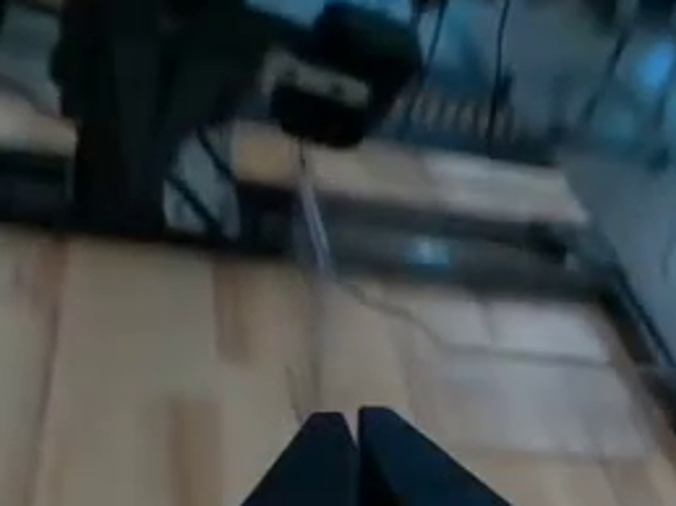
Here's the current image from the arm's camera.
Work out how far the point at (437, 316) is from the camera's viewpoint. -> around 586 millimetres
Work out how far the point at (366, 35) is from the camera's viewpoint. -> around 322 millimetres
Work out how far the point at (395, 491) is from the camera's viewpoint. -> around 80 millimetres
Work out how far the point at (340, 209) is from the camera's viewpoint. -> around 637 millimetres
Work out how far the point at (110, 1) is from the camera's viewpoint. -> around 280 millimetres
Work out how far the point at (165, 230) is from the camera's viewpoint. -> around 558 millimetres
